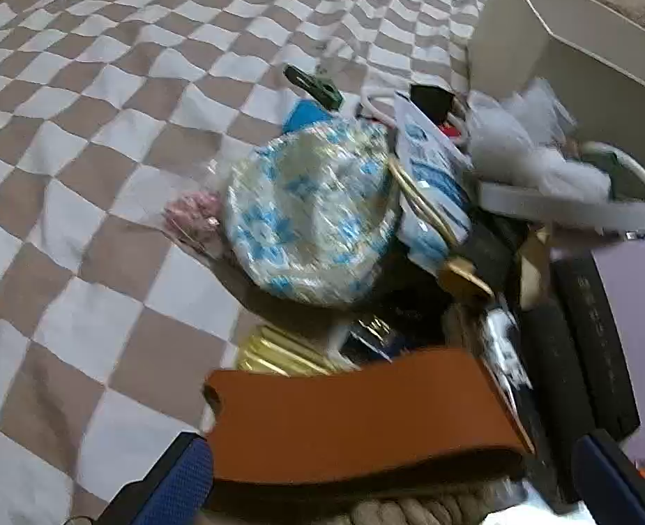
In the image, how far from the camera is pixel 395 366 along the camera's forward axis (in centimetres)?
13.1

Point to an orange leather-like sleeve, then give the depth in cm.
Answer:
[365, 428], 11.4 cm

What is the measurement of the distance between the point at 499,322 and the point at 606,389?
1.96 inches

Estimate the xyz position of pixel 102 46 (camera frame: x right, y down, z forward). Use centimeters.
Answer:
(-18.1, -17.6, 28.2)

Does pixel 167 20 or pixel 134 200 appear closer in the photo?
pixel 134 200

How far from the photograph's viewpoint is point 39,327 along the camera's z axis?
0.476 ft

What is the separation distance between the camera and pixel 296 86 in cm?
29.1

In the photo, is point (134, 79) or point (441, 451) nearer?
point (441, 451)

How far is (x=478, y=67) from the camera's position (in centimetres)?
33.8

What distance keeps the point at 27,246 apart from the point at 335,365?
154mm

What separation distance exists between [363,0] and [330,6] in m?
0.06

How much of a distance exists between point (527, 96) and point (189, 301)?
18.4 cm

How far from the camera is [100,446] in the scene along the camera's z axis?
125 millimetres

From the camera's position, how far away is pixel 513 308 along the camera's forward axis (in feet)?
0.52

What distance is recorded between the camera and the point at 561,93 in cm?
20.3

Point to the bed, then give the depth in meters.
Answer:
(44, 128), 0.217 meters

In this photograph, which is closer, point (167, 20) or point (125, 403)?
point (125, 403)

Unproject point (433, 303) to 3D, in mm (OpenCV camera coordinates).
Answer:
(49, 18, 186)

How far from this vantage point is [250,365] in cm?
15.7

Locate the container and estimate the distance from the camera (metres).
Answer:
[638, 93], 0.184 metres
